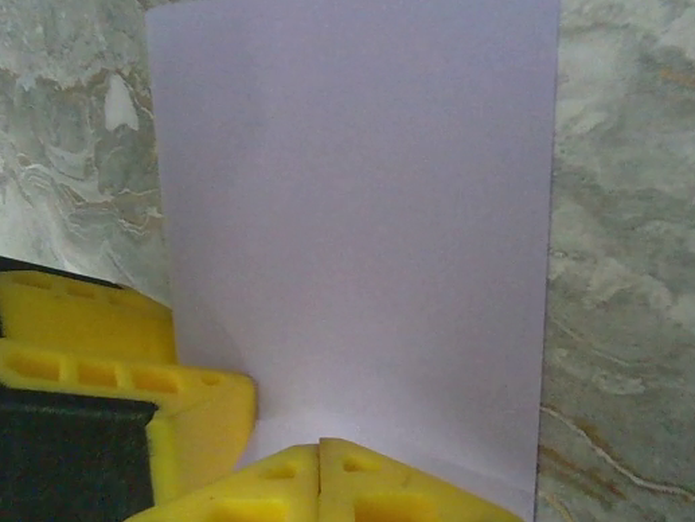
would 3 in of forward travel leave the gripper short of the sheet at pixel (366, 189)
No.
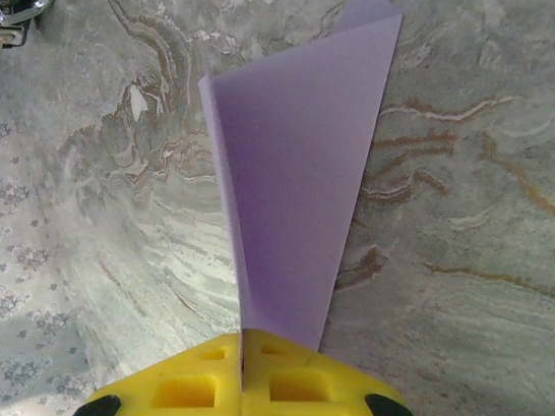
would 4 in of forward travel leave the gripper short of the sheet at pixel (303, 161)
No.
